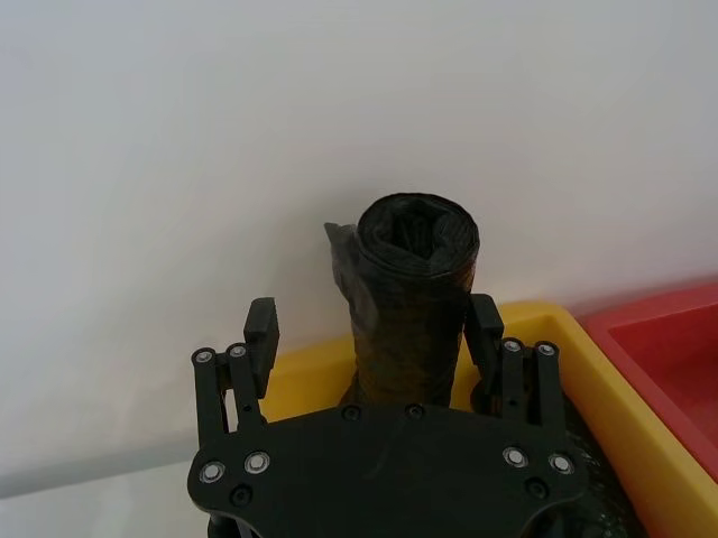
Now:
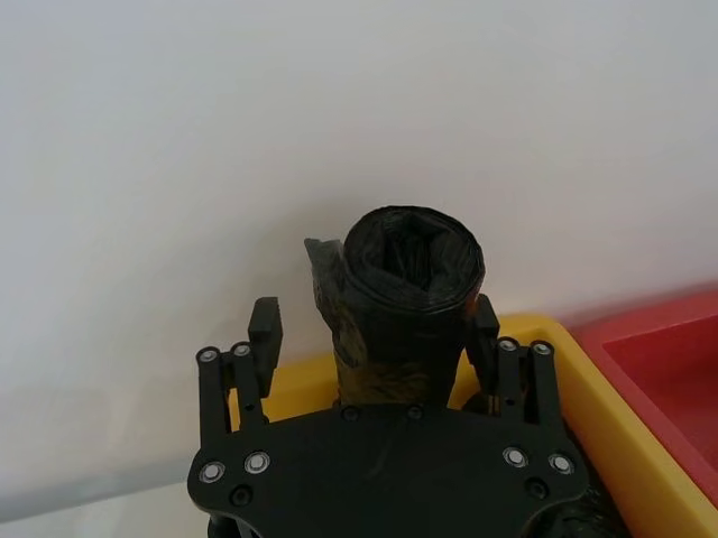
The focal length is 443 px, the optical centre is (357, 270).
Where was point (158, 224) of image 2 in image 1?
[189, 212]
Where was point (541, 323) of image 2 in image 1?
[548, 310]
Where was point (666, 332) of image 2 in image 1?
[672, 318]
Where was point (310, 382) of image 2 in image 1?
[326, 362]
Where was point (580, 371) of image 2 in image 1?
[585, 354]
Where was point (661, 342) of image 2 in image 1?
[666, 328]
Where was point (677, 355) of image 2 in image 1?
[683, 342]
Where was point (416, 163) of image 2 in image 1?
[424, 153]
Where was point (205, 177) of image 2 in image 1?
[231, 168]
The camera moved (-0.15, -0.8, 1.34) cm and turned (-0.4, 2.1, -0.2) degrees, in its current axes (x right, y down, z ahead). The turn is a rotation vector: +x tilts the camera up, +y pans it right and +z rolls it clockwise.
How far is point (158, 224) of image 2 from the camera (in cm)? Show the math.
In image 1: (189, 212)
Lens distortion: small
Corrected for the turn = (189, 212) rotated by (0.4, -2.1, 0.2) degrees = (170, 207)
Disparity in y = 207 - 224 = -17 px
Pixels from centre = 207 - 270 = -63 px
Depth = (focal length × move down - pixels from centre × move ahead) / disparity = (443 × (-0.8) - (-63) × 1.34) / (-17) = (-354.4 - (-84.42)) / (-17) = -269.98 / (-17) = 15.9 cm
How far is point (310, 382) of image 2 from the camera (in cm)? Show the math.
In image 1: (326, 362)
Lens distortion: small
Corrected for the turn = (326, 362) rotated by (0.4, -2.1, 0.2) degrees = (309, 359)
Disparity in y = 359 - 382 = -23 px
Pixels from centre = 359 - 270 = 89 px
Depth = (focal length × move down - pixels from centre × move ahead) / disparity = (443 × (-0.8) - 89 × 1.34) / (-23) = (-354.4 - 119.26) / (-23) = -473.66 / (-23) = 20.6 cm
